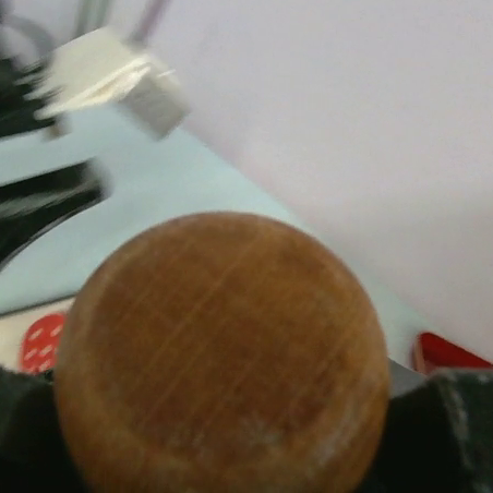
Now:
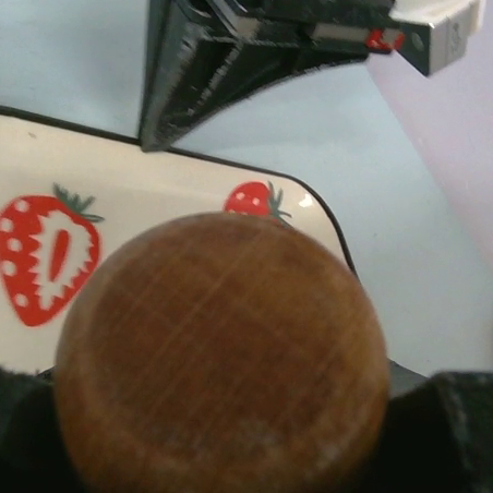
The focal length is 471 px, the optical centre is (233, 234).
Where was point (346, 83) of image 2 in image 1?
[189, 176]
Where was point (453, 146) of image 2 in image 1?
[311, 193]
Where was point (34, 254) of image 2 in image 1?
out of view
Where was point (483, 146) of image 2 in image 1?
[335, 185]
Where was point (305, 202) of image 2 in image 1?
hidden
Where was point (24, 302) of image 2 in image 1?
out of view
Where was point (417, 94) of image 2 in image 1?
[262, 159]
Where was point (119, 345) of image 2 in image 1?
on the gripper
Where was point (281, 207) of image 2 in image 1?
hidden
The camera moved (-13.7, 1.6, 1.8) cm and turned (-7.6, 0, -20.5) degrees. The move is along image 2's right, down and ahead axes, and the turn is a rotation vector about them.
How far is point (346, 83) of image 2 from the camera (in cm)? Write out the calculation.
Same point in image 1: (189, 176)
Lens distortion: small
Corrected for the turn = (189, 176) rotated by (7.6, 0, 20.5) degrees = (223, 100)
Disparity in x = 223 − 346 = -123 px
Pixels from centre = 223 − 233 = -10 px
Depth = (focal length × move right − pixels from centre × move ahead) / disparity = (471 × (-13.7) − (-10) × 1.8) / (-123) = (-6452.7 − (-18)) / (-123) = -6434.7 / (-123) = 52.3 cm
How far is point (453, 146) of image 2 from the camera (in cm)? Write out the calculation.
Same point in image 1: (311, 193)
Lens distortion: small
Corrected for the turn = (311, 193) rotated by (7.6, 0, 20.5) degrees = (333, 161)
Disparity in x = 333 − 453 = -120 px
Pixels from centre = 333 − 233 = 100 px
Depth = (focal length × move right − pixels from centre × move ahead) / disparity = (471 × (-13.7) − 100 × 1.8) / (-120) = (-6452.7 − 180) / (-120) = -6632.7 / (-120) = 55.3 cm
